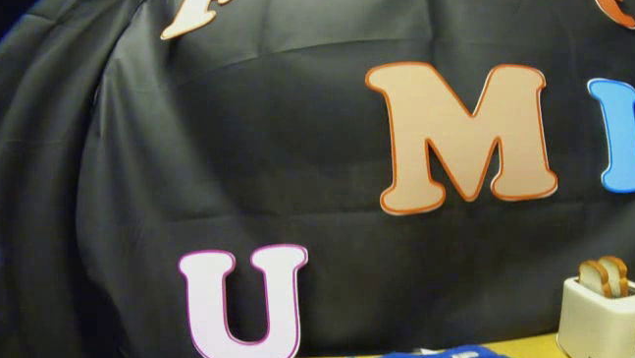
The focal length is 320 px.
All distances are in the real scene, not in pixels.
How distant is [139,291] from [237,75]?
1.973ft

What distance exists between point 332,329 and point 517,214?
44.6 centimetres

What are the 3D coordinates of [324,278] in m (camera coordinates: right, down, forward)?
(0.008, 0.210, 0.562)

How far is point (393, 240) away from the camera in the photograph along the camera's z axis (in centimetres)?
53.7

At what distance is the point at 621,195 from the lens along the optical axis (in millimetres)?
432

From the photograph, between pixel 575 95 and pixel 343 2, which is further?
pixel 343 2

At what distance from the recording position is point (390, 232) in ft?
1.766

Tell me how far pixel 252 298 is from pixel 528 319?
57.8 cm

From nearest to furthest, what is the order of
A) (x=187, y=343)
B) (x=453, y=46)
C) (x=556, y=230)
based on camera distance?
1. (x=556, y=230)
2. (x=453, y=46)
3. (x=187, y=343)

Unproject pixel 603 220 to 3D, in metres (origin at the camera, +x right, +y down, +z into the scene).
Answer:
(0.574, 0.066, 0.439)

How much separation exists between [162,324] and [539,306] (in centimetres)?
87.3

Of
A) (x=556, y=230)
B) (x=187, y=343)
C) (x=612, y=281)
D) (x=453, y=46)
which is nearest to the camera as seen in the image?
(x=612, y=281)

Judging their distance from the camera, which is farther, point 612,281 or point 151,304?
point 151,304

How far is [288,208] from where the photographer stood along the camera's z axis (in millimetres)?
582

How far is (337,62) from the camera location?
57.5 cm

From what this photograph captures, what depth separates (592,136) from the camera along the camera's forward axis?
45.7 cm

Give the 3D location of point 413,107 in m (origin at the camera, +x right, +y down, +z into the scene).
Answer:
(0.163, -0.150, 0.534)

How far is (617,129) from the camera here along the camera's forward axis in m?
0.439

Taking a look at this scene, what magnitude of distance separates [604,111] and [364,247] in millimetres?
615

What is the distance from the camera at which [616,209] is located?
432 mm

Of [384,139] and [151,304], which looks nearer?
[384,139]

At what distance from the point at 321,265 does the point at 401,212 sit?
18.6cm

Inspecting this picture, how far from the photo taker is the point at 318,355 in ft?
1.843
